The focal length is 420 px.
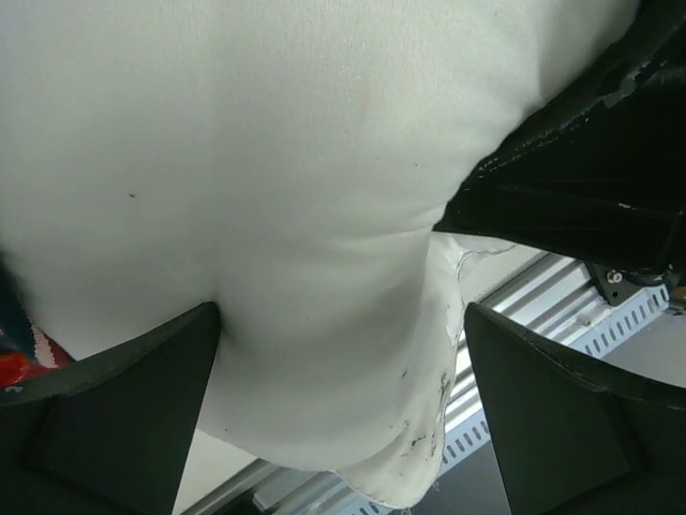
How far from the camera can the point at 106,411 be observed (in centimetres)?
8.2

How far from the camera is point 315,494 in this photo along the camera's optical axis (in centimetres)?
42.3

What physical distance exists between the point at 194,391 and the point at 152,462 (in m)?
0.028

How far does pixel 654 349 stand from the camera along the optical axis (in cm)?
46.5

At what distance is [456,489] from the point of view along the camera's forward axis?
0.452 metres

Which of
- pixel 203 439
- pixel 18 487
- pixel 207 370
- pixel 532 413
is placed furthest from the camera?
pixel 203 439

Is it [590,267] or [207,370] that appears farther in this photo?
[590,267]

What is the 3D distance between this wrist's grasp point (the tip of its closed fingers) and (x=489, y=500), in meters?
0.432

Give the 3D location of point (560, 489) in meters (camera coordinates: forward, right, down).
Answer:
(0.085, 0.046, 0.046)

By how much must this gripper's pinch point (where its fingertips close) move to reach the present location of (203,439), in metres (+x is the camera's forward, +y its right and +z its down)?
(0.242, -0.123, 0.143)

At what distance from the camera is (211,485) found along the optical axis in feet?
1.318

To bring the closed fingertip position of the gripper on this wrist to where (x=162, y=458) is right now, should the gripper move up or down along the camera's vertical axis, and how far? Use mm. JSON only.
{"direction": "down", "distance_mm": 31}

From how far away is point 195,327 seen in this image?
0.129m

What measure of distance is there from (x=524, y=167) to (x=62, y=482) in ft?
0.424

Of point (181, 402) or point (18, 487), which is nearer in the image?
point (18, 487)

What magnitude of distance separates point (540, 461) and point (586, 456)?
2.1cm

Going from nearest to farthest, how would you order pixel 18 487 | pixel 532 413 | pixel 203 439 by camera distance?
pixel 18 487
pixel 532 413
pixel 203 439

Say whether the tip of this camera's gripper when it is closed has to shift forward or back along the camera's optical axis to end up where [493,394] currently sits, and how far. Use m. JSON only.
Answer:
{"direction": "back", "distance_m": 0.027}

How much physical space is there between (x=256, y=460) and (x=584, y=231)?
14.79 inches

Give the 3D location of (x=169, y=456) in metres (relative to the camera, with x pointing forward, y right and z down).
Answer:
(0.111, -0.044, 0.050)

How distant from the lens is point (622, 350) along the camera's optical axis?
459 mm

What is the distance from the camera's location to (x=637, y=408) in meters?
0.062

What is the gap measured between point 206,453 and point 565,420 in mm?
382

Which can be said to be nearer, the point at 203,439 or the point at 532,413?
the point at 532,413

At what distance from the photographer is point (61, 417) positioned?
70 mm

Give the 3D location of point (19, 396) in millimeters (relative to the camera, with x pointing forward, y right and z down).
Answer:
(73, -55, 23)

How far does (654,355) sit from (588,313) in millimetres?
107
